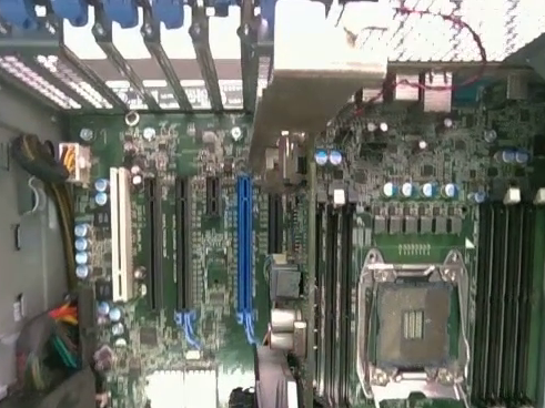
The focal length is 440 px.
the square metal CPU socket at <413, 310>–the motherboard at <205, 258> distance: 5.8 inches
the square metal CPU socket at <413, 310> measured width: 2.0 inches
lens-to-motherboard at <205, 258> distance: 11.7 inches
